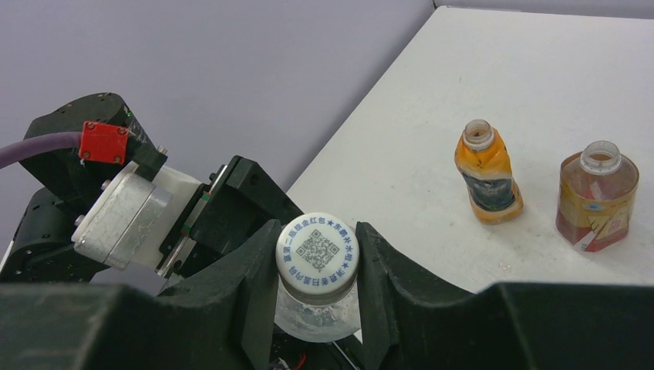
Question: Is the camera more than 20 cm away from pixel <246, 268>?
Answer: no

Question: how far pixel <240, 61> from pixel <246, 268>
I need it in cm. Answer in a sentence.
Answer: The vector from pixel <240, 61> to pixel <246, 268> has a length of 58.2 cm.

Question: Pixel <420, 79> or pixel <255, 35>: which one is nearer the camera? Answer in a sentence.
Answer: Looking at pixel <420, 79> and pixel <255, 35>, the camera sits closer to pixel <255, 35>.

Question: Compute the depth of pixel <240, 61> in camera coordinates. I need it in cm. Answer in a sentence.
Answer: As far as I can tell, pixel <240, 61> is 60.1 cm from the camera.

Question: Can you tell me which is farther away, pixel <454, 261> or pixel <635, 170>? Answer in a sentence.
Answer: Measured from the camera, the farther of pixel <454, 261> and pixel <635, 170> is pixel <454, 261>.

